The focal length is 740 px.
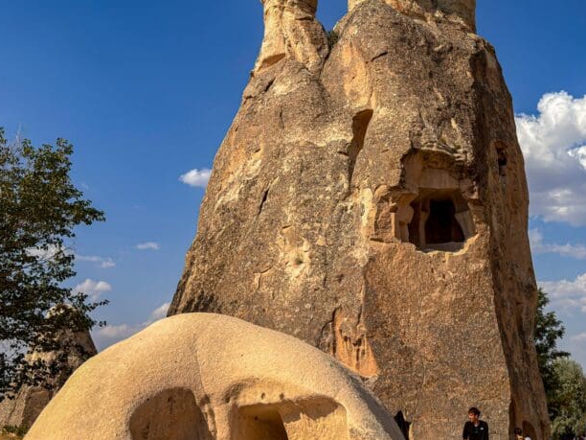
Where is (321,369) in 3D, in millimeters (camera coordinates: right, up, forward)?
(454, -2278, 11446)

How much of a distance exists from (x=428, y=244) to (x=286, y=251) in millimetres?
3301

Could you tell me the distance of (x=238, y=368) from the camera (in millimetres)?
11643

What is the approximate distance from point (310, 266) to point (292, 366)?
17.8 ft

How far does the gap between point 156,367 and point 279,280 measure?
19.0 feet

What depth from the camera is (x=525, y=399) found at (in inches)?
628

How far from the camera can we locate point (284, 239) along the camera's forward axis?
685 inches

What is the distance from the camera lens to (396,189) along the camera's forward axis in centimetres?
1606

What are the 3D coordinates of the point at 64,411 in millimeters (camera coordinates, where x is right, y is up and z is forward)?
(-3236, -2747, 11374)

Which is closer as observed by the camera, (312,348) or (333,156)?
(312,348)

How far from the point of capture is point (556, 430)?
33.9m

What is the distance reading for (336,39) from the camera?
21.2m

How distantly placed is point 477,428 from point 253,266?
7.23m

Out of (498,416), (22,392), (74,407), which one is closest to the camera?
(74,407)

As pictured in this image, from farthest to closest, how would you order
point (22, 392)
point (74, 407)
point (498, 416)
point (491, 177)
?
point (22, 392) > point (491, 177) > point (498, 416) > point (74, 407)

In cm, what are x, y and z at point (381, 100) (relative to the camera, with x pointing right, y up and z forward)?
(209, 283, 1720)

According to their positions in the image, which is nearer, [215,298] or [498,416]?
[498,416]

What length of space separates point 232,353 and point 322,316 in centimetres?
436

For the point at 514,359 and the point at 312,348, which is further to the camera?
the point at 514,359

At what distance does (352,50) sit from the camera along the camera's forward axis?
18389mm

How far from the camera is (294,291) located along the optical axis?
16616 mm

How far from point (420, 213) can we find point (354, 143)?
2306 millimetres

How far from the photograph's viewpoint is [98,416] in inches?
438
